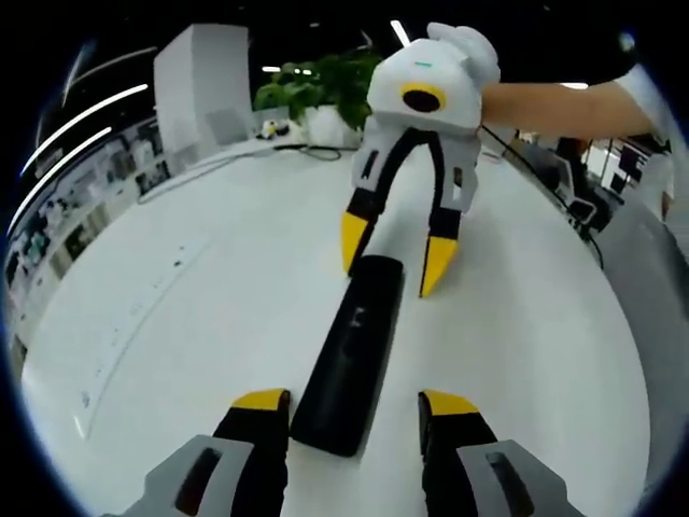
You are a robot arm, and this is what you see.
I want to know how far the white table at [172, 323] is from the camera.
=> 158 millimeters
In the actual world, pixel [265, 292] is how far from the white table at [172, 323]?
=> 100 millimeters
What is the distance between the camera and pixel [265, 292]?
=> 188 millimeters
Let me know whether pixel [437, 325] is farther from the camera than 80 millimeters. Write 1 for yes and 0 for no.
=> 1
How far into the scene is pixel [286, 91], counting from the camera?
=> 391 millimeters
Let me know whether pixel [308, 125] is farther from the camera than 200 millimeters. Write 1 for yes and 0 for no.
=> 1
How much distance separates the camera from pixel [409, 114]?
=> 121 millimeters
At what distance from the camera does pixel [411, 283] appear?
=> 195 millimeters
